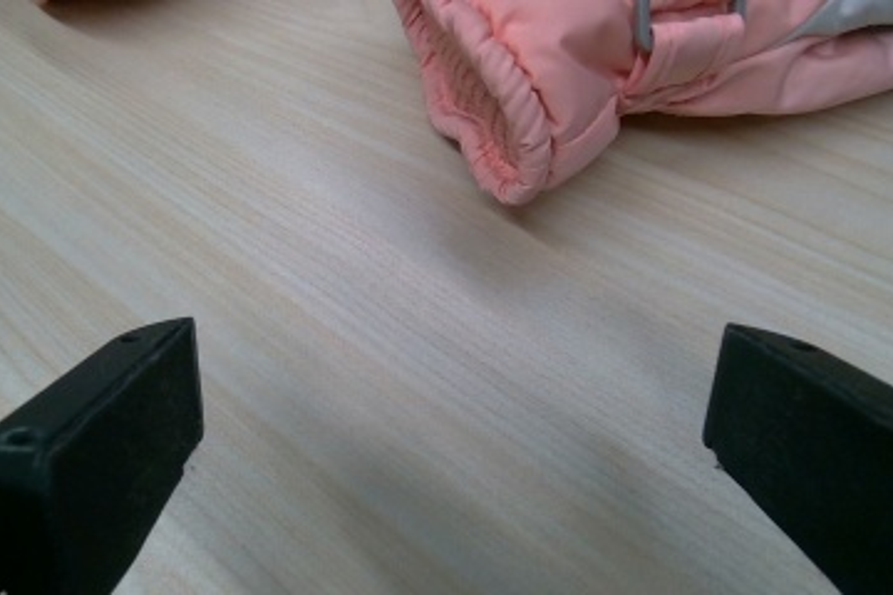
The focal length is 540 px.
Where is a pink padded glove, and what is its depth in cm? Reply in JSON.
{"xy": [539, 68], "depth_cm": 10.8}
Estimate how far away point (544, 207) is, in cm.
14.9
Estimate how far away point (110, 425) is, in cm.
6.6
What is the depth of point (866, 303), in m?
0.130
